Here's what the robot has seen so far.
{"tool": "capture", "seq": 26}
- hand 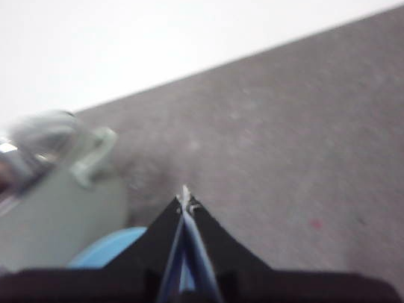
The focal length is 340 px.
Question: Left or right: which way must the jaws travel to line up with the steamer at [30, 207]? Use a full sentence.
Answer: To reach the steamer at [30, 207], the hand has to go left.

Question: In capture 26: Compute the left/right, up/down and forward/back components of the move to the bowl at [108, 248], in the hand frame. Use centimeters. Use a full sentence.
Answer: The three-part move needed to put the fingertips on the bowl at [108, 248] is 7.2 cm to the left, 13.9 cm down and 14.4 cm forward.

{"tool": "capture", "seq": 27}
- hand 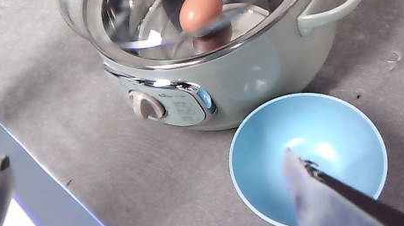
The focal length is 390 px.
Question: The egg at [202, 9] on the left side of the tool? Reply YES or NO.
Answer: NO

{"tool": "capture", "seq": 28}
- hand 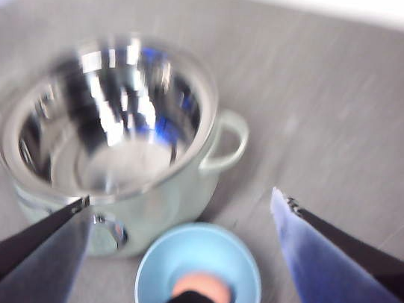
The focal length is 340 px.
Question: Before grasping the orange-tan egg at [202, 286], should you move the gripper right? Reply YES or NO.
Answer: YES

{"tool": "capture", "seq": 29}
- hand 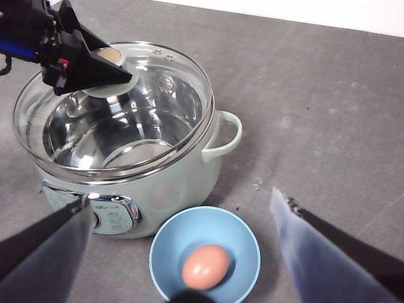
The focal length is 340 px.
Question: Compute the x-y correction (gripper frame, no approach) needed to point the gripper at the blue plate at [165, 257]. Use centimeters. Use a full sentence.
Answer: Pointing the fingers straight at the blue plate at [165, 257] calls for a shift of 2.3 cm to the left and 20.0 cm down.

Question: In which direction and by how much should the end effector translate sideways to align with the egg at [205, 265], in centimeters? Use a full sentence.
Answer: The lateral offset of the egg at [205, 265] from the gripper fingertips is 2.3 cm to the right.

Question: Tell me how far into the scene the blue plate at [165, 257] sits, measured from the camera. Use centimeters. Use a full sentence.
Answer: From where the picture was taken, the blue plate at [165, 257] is about 39.6 cm away.

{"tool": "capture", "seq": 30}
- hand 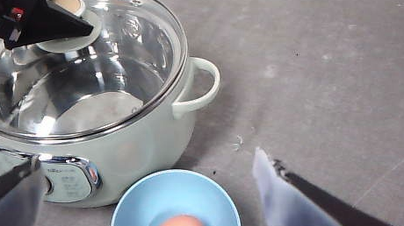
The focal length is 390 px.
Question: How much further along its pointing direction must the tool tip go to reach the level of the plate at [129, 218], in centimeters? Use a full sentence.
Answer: In the pointing direction, the distance still to close between the jaws and the plate at [129, 218] is 20.8 cm.

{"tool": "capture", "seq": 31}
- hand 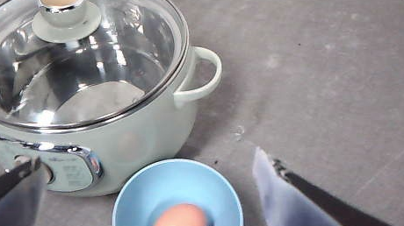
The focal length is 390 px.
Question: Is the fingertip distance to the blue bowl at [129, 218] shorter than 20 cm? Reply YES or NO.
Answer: NO

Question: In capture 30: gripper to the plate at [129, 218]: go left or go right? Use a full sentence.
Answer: With the gripper as reference, the plate at [129, 218] sits to the left.

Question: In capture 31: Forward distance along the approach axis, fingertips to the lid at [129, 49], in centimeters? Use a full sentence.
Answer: Along the tool axis, the lid at [129, 49] sits beyond the tool tip by 37.0 cm.

